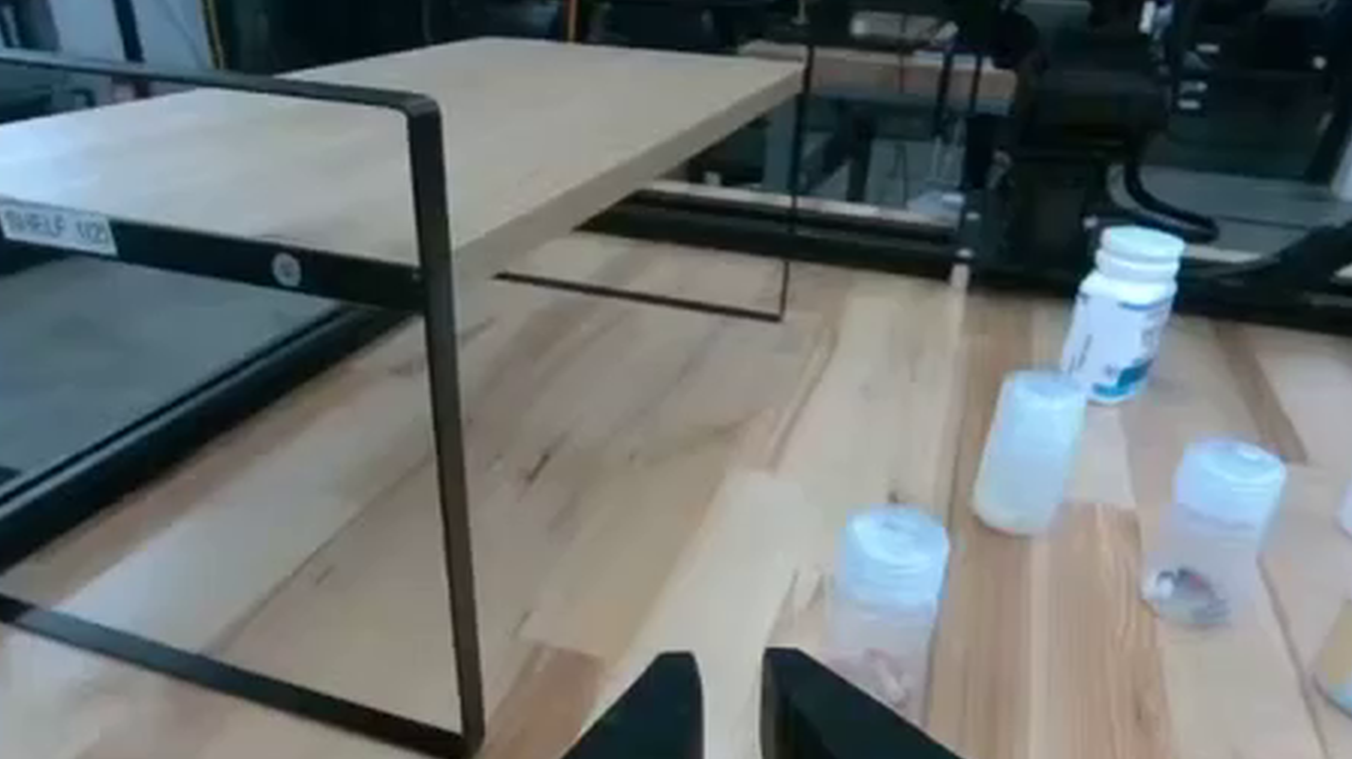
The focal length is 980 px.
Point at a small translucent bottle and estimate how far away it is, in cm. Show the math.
Position in the image: (1227, 486)
Endpoints: (1184, 621), (1243, 444)
Span in pixels = √((1243 − 1184)² + (621 − 444)²) = 187 px
True span ≈ 6.8 cm
Depth = focal length × true span ÷ span in pixels = 980 × 6.8 ÷ 187 = 35.6 cm
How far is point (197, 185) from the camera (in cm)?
26.1
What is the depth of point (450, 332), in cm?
22.4
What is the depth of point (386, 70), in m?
0.448
